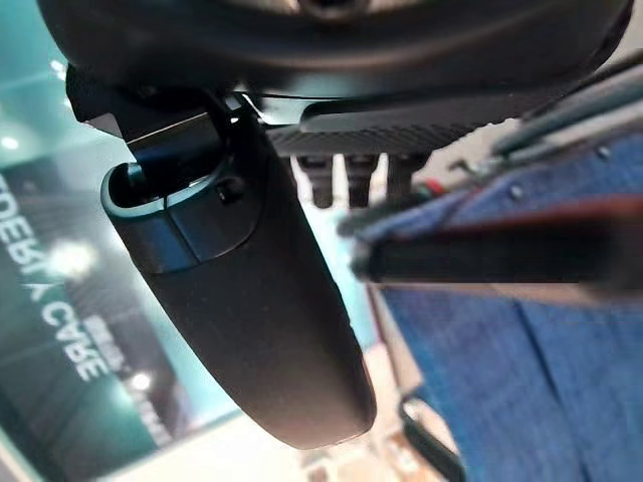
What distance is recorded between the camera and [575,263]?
0.09 metres

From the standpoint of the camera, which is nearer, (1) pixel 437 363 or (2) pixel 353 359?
(2) pixel 353 359

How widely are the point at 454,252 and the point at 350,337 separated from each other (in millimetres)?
80

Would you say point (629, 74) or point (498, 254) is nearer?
point (498, 254)

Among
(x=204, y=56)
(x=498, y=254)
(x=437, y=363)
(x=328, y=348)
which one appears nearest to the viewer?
(x=204, y=56)

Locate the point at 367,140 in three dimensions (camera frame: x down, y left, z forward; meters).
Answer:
(-0.028, -0.012, 0.076)

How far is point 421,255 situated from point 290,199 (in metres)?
0.11

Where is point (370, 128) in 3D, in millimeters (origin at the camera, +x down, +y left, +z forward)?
(-26, -10, 64)

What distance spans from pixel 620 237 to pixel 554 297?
0.02 m

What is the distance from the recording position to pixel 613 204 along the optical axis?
8.4 cm

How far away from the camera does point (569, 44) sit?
0.148 ft

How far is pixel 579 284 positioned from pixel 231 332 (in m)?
0.09

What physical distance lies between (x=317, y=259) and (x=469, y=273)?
0.08m

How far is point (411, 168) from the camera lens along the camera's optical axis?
0.440 ft

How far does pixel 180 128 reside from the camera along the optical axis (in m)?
0.06

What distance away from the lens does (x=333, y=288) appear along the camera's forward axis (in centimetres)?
6.7

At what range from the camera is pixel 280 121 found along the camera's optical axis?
2.55 inches

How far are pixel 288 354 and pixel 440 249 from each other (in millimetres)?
98

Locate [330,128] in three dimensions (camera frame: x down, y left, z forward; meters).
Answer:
(-0.026, -0.002, 0.063)

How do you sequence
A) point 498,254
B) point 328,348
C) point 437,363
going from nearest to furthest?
point 328,348 → point 498,254 → point 437,363

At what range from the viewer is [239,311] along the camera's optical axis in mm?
61

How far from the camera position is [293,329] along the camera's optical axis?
0.207 feet

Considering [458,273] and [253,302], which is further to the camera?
[458,273]
